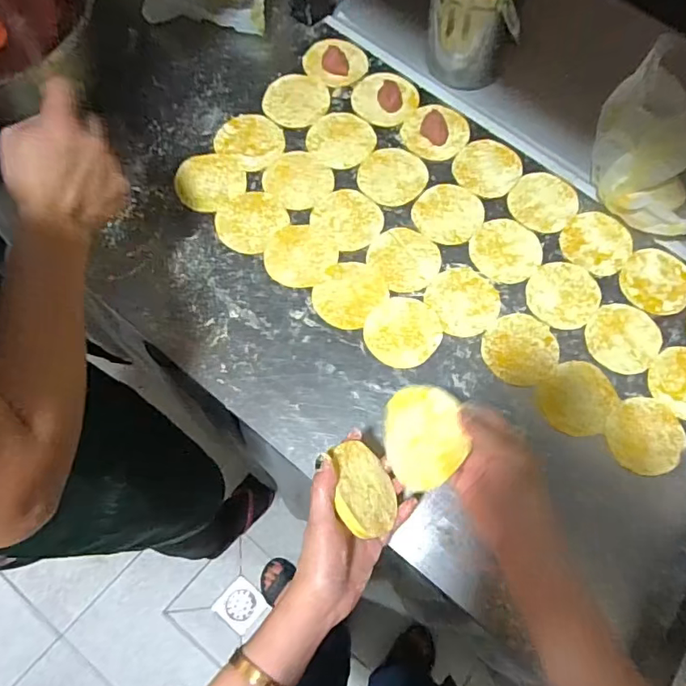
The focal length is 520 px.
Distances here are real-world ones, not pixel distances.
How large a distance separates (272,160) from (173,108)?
0.501 ft

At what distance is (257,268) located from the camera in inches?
24.69

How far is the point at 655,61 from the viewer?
61.4 cm

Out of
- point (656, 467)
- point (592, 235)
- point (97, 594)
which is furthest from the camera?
point (97, 594)

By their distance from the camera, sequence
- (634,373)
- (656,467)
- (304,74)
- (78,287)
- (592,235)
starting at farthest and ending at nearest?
(304,74)
(592,235)
(634,373)
(656,467)
(78,287)

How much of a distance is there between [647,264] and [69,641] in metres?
1.389

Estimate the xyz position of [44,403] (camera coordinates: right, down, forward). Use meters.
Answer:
(-0.196, 0.043, 0.361)

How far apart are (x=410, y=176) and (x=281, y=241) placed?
0.593 feet

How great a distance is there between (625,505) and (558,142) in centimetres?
46.5

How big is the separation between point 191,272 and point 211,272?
0.022 metres

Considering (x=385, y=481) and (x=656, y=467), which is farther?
(x=656, y=467)

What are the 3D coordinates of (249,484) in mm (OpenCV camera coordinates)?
(-226, 354, 1269)

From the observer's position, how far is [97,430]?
1.994 ft

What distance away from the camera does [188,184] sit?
676 millimetres

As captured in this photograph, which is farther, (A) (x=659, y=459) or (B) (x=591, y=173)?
(B) (x=591, y=173)

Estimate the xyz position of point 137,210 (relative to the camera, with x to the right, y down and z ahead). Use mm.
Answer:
(-237, -149, 661)

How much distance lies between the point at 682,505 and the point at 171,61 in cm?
82.9

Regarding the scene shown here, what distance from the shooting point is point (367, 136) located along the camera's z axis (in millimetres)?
699

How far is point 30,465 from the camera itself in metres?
0.338

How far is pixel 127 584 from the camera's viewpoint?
122.4cm

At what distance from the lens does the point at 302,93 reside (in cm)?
72.9

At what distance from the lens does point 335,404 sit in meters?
0.548
